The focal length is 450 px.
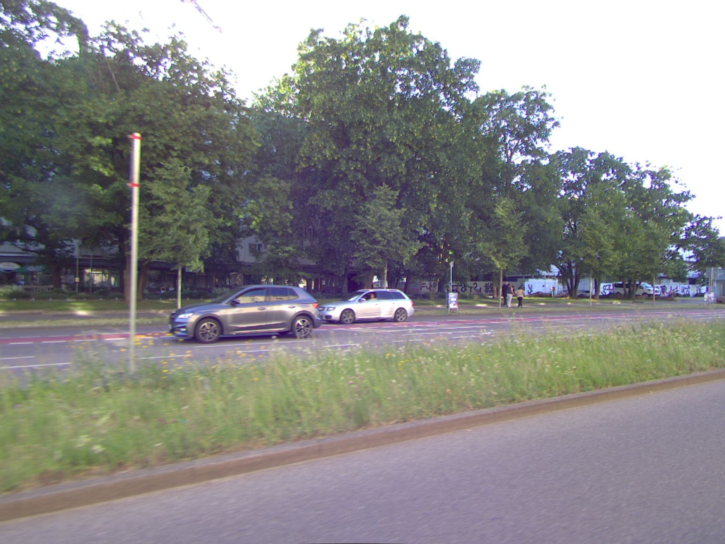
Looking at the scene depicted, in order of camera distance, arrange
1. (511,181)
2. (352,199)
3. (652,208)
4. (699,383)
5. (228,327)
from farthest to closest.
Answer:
1. (652,208)
2. (511,181)
3. (352,199)
4. (228,327)
5. (699,383)

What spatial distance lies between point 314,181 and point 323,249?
183 inches

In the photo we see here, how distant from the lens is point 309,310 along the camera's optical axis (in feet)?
41.8

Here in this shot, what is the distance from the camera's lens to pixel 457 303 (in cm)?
3181

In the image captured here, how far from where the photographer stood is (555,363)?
6.28 meters

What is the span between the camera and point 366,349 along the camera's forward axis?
700cm

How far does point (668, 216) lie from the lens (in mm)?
49972

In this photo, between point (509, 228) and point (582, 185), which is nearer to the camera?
point (509, 228)

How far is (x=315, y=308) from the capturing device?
41.5ft

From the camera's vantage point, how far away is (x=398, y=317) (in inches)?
795

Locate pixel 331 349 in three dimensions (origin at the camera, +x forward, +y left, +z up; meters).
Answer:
(6.70, 0.46, -1.12)

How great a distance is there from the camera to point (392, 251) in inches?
969

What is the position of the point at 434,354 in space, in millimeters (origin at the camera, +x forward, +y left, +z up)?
(6801, -1093, -1211)

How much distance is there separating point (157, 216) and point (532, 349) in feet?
52.0

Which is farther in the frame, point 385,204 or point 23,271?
point 23,271

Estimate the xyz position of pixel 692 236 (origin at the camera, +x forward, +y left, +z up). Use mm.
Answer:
(44378, -32447, 3323)

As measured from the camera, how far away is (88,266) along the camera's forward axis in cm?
5431

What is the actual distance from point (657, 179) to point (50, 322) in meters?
53.0

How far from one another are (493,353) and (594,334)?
4109 millimetres

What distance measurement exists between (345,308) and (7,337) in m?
11.1

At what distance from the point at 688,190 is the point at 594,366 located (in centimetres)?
4987

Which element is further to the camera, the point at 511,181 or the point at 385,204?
the point at 511,181

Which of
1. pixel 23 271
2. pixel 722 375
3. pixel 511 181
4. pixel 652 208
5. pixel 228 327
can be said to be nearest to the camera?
pixel 722 375
